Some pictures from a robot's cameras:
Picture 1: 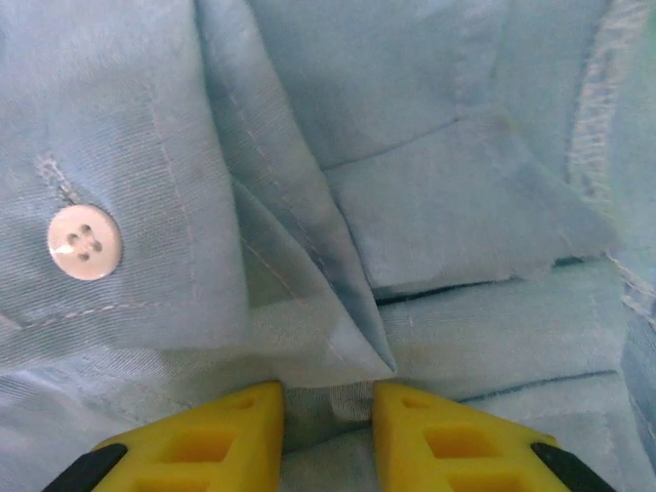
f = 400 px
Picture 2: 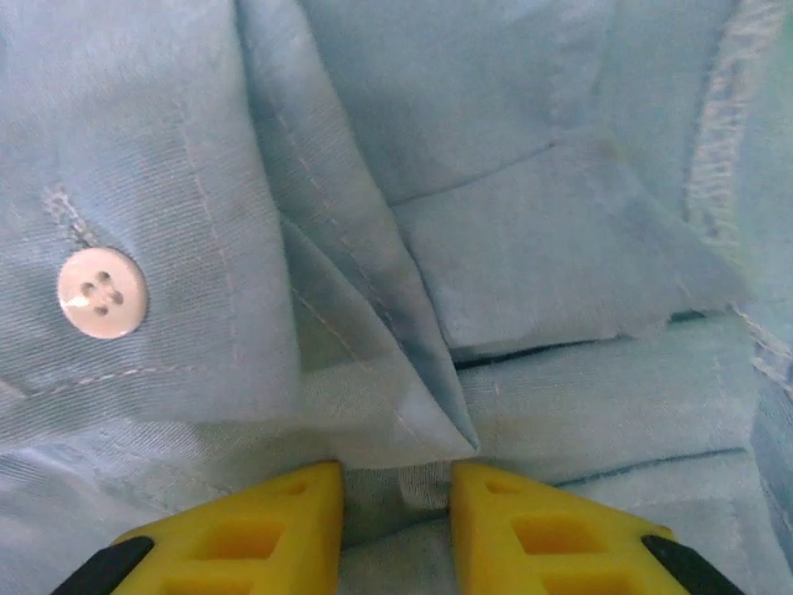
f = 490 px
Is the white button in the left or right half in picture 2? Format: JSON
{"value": "left"}

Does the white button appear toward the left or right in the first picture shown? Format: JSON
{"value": "left"}

